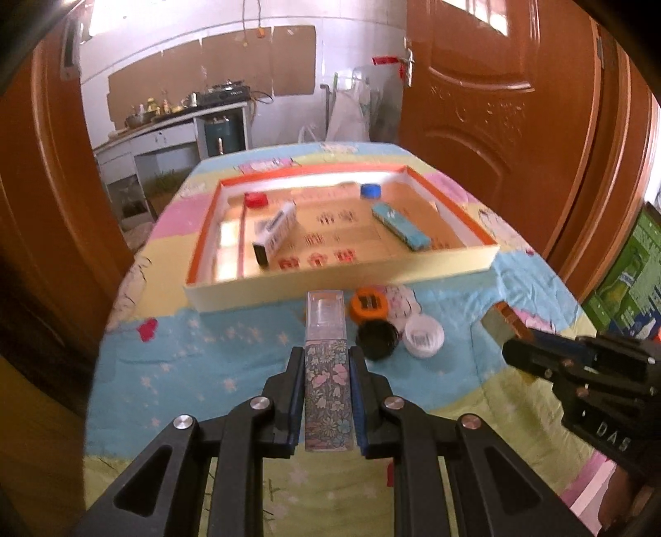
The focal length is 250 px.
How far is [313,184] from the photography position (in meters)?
0.361

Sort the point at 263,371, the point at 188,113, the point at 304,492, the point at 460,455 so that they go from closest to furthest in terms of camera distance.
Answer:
the point at 460,455 → the point at 304,492 → the point at 263,371 → the point at 188,113

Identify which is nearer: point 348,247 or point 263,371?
point 263,371

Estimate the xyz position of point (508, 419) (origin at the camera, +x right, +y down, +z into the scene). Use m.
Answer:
(0.129, 0.094, 0.130)

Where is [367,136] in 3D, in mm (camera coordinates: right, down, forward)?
(231, -901, 1292)

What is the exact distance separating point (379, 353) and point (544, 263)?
29.7 cm

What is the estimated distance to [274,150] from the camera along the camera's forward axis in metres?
0.537

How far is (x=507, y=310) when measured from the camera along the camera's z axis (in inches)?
5.40

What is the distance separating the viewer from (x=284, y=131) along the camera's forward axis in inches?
67.92

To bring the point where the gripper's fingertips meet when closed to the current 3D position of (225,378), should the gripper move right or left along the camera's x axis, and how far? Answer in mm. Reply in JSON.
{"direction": "left", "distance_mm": 70}

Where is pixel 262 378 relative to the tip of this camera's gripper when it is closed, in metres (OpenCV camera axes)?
(-0.044, 0.025, 0.028)

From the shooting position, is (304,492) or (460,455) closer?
(460,455)

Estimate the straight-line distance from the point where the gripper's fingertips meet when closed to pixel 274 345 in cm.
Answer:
6.1

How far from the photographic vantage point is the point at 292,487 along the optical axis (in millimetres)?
110

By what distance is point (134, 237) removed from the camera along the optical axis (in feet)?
3.165

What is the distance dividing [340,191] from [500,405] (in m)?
0.326

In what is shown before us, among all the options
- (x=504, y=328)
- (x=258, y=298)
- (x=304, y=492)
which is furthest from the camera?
(x=258, y=298)

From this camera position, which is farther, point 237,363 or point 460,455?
point 237,363

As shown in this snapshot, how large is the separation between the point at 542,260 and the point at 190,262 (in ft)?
1.406

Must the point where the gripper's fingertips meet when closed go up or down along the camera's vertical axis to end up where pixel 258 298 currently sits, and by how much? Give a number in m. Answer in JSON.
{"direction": "up", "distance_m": 0.027}

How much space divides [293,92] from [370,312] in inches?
82.49

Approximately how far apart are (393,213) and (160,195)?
6.069 ft

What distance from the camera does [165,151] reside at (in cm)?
142.3

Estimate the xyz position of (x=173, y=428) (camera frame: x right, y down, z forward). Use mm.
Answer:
(-49, 44, 61)

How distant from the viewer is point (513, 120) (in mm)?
410

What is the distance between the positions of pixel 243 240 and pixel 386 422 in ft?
0.785

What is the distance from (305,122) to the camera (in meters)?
1.706
